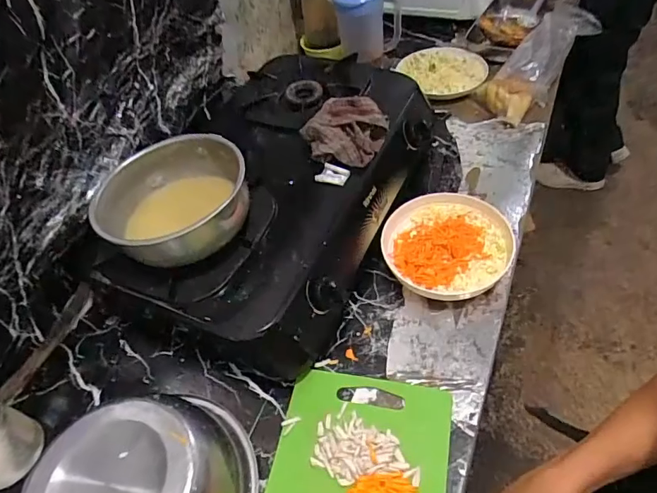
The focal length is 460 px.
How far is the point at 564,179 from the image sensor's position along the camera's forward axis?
1.687 metres

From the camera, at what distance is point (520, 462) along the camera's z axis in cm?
117.7

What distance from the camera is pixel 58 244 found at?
2.060 feet

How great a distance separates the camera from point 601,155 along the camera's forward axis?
1.595 metres

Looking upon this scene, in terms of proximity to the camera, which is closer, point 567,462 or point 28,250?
point 567,462

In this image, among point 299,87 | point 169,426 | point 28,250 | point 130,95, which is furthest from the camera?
point 299,87

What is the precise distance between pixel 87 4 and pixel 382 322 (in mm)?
560

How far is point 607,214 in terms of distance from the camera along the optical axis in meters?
1.657

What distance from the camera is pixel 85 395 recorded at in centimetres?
64.4

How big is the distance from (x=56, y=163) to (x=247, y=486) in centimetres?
46.1

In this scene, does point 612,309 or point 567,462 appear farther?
point 612,309

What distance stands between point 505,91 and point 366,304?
486 millimetres

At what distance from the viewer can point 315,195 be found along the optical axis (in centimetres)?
68.5

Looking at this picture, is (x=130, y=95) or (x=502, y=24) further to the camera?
(x=502, y=24)

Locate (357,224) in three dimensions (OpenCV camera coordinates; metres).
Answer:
(0.044, -0.032, 0.692)

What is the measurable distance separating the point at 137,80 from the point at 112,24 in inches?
3.09

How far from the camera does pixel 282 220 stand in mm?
660

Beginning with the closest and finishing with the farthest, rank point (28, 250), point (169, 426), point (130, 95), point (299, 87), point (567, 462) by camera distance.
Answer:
point (567, 462), point (169, 426), point (28, 250), point (130, 95), point (299, 87)

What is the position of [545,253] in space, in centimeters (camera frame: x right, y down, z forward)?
(71.5, 2.2, 149.7)

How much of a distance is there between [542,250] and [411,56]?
867 mm

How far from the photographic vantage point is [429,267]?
658mm

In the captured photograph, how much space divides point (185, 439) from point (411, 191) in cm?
48.5

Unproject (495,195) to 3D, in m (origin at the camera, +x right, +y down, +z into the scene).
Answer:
(0.277, -0.083, 0.754)
